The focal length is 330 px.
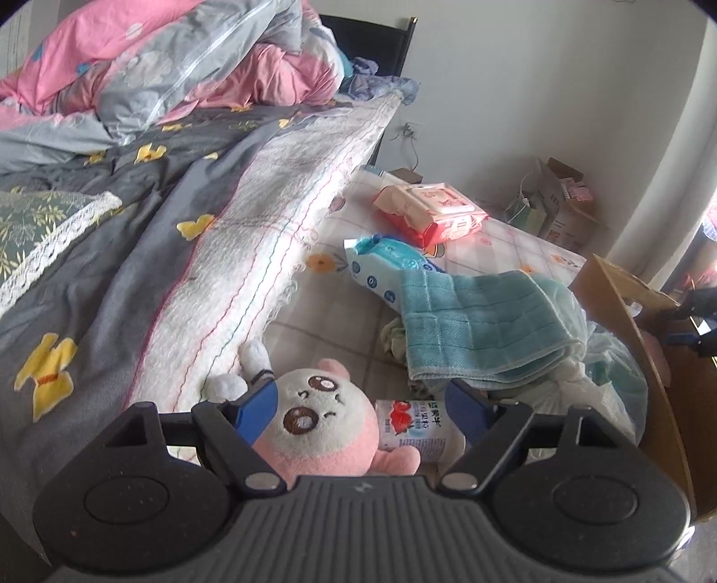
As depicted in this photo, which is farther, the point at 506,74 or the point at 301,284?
the point at 506,74

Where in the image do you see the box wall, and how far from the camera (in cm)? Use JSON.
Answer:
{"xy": [624, 316], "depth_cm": 30.0}

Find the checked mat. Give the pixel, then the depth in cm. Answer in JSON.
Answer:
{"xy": [516, 242], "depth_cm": 60.6}

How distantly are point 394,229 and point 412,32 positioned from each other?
1600 millimetres

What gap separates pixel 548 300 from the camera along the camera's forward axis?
0.939 ft

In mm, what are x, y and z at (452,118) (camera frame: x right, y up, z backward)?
(521, 1089, -1665)

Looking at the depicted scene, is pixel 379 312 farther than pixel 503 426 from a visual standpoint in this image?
Yes

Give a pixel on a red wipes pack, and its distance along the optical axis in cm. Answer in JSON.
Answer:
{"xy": [430, 211], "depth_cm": 47.5}

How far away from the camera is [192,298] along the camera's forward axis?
0.764 feet

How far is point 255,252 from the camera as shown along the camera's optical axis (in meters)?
0.295

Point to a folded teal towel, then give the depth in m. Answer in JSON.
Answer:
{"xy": [484, 314], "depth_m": 0.301}

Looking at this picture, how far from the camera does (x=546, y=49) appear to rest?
4.054 feet

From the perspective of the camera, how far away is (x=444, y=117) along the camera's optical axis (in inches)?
65.80

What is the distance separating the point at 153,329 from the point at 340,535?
0.706ft

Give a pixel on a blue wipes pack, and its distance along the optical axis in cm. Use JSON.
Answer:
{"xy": [386, 269], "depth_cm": 35.1}

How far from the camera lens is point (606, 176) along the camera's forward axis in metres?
1.453

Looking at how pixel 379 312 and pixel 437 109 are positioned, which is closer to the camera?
pixel 379 312

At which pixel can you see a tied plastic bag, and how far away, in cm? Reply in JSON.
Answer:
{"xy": [605, 372], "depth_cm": 23.9}

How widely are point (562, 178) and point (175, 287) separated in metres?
2.033

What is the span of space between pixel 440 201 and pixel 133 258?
441 mm

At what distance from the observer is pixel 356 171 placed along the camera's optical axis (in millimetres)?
622

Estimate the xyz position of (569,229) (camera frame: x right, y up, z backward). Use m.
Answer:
(1.164, 0.433, -1.584)

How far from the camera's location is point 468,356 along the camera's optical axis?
26.7cm
